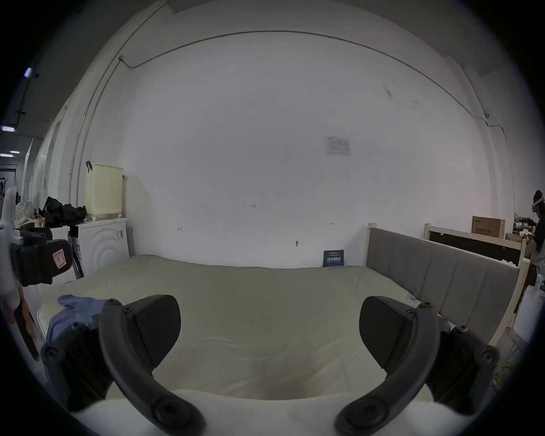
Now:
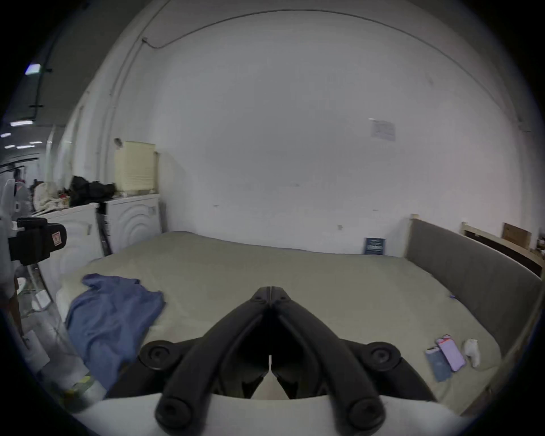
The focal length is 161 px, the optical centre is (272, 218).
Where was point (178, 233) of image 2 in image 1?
[145, 257]
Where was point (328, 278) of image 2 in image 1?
[283, 293]
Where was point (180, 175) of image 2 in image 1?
[146, 199]
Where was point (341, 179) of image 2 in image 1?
[294, 197]
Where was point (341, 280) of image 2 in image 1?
[296, 293]
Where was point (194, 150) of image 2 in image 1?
[158, 175]
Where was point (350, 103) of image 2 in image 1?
[303, 123]
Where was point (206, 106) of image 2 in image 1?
[170, 131]
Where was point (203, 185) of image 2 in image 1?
[167, 208]
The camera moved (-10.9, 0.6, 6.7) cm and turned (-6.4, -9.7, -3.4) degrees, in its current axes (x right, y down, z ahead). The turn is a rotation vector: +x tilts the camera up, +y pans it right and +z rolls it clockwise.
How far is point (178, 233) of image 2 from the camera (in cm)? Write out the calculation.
Same point in image 1: (145, 257)
Lens distortion: too large to triangulate
Depth by eye ~ 129.2 cm
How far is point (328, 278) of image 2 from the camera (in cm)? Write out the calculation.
Same point in image 1: (283, 293)
Lens distortion: too large to triangulate
Depth by eye ~ 74.8 cm
